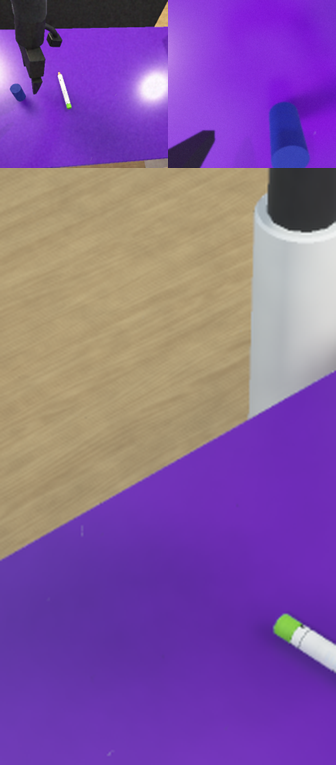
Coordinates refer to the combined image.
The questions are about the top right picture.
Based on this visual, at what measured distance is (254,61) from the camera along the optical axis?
0.645ft

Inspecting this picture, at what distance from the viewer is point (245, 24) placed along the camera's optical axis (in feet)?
0.59

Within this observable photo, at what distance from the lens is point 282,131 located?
0.18 meters

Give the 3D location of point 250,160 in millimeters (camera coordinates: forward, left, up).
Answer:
(259, 1, -94)

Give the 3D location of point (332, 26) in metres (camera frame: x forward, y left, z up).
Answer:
(0.176, -0.075, 0.054)

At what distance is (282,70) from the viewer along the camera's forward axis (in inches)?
7.86

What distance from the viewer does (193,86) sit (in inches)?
8.37

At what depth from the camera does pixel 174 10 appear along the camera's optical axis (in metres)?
0.18

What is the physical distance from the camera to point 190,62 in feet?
0.66

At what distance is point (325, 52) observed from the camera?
188 millimetres

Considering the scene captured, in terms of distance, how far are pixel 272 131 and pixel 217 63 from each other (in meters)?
0.08
